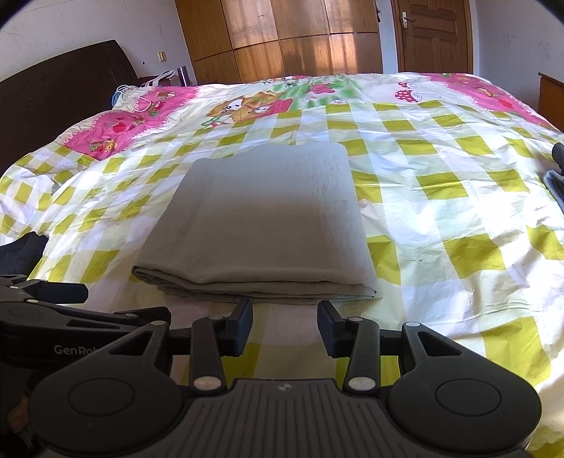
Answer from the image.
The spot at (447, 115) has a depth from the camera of 43 cm.
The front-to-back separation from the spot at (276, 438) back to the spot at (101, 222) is 32 cm.
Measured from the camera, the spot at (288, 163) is 30 cm away.
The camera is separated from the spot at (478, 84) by 72 cm.
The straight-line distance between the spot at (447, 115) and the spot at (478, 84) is 70 cm.
